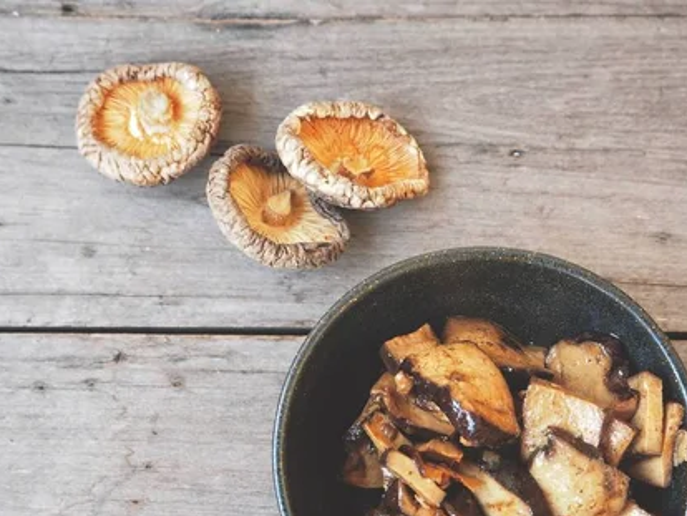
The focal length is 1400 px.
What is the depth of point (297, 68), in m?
0.499
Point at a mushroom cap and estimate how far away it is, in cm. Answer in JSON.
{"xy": [352, 155], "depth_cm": 48.8}
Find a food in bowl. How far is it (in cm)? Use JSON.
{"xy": [515, 473], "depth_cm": 41.9}
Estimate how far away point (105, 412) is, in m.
0.487
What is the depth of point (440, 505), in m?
0.419
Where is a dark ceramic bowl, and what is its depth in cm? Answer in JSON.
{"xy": [344, 392], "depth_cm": 45.1}
